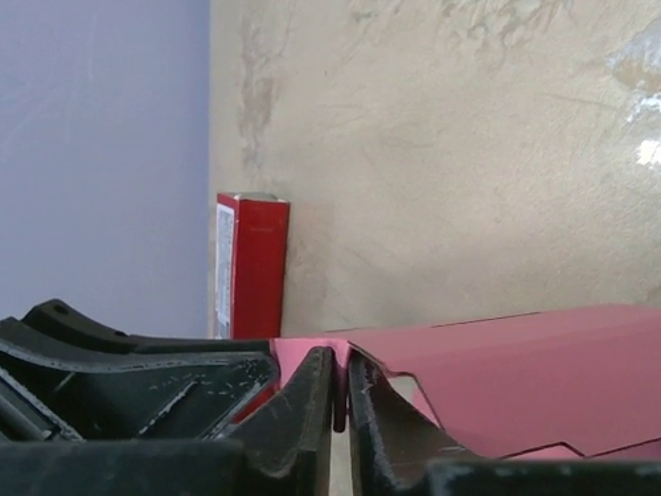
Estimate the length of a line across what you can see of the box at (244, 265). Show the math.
Actual span ≈ 5.7 cm
Edges: (216, 265), (285, 266)
Span in the image = √((285 - 216)² + (266 - 265)²) = 69 px
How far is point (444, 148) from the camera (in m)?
0.25
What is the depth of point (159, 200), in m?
0.60
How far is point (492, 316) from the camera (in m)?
0.23
